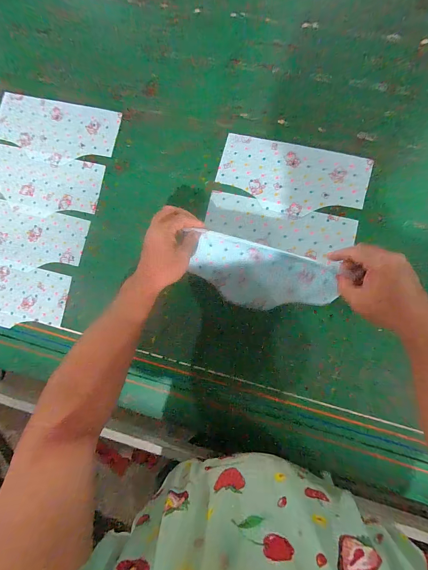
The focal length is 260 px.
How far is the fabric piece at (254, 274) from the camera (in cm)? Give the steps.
Edge pixels: (189, 259), (337, 298)
Real size ≈ 27.6 cm
Size in the image = sqrt((337 - 189)^2 + (298 - 259)^2) = 153 px
Depth = focal length * real size / size in the image = 260 * 27.6 / 153 = 46.9 cm
